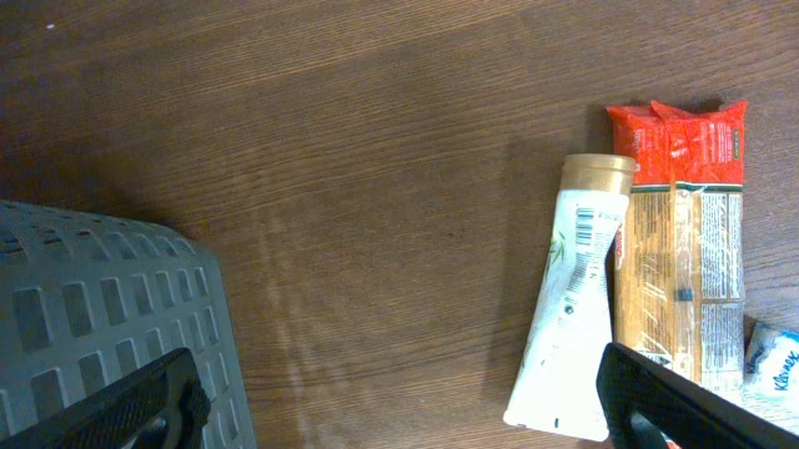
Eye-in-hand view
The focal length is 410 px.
Sideways move to line up with the long package @ 678,306, please.
It comes to 198 mm to the right.

How far is the grey slotted basket @ 112,292 from my fingertips?
It's 200 mm.

How much reach is still needed along the approach axis to get level with the long package @ 678,306?
Something like 161 mm.

How far should the end effector advance along its axis to be level with the tube @ 553,405?
It's 146 mm.

Is the tube @ 553,405 right of the gripper or left of it?
For the tube @ 553,405, it's right.

